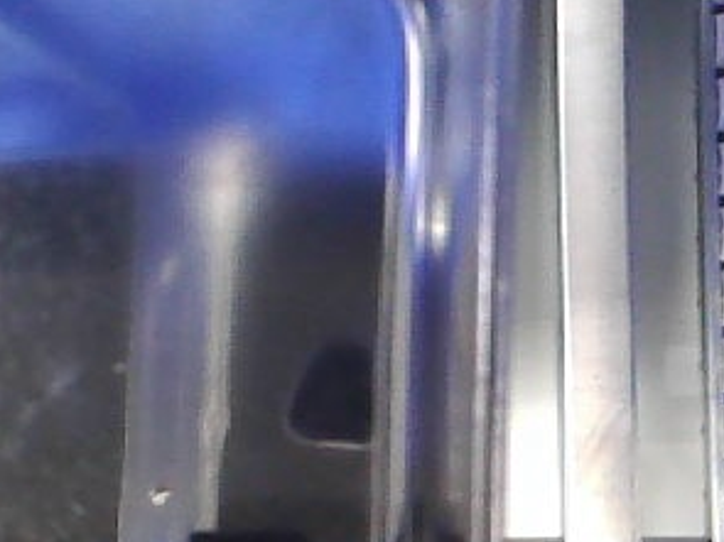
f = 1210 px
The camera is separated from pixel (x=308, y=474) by 13.8 centimeters.
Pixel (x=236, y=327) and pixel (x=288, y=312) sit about 0.7 centimeters from each other.
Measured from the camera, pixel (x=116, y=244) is 15.3 centimeters away.
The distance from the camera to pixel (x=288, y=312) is 14.2 centimeters.
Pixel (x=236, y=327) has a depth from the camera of 14.4 centimeters.
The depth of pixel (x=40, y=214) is 15.6 centimeters.
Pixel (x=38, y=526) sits 15.6 centimeters from the camera.
